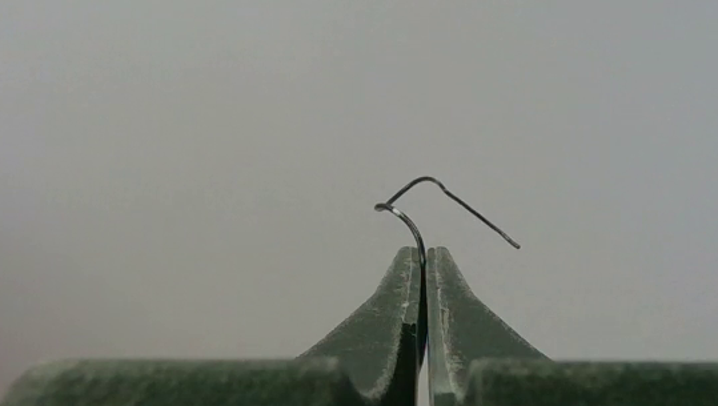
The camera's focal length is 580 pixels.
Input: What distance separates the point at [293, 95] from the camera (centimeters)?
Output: Approximately 57.1 cm.
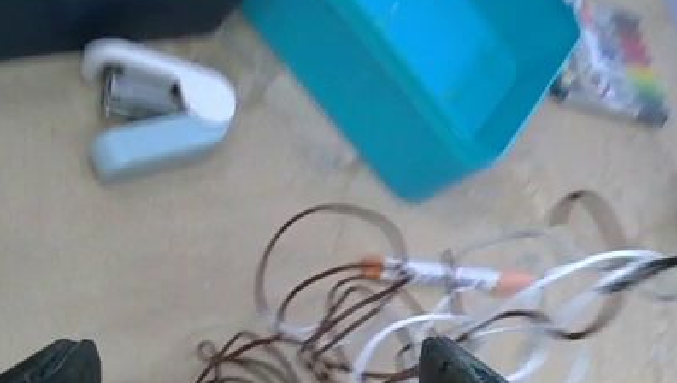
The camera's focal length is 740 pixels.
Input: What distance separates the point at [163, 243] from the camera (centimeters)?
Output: Approximately 31.2 cm.
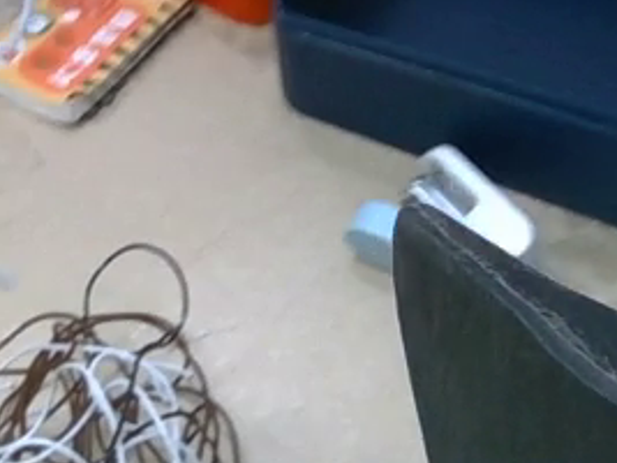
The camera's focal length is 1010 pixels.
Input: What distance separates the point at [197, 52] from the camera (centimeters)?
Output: Approximately 51.1 cm.
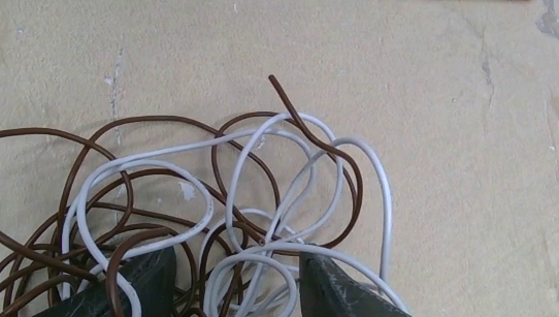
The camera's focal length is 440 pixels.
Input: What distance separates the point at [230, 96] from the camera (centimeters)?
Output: Approximately 17.8 cm.
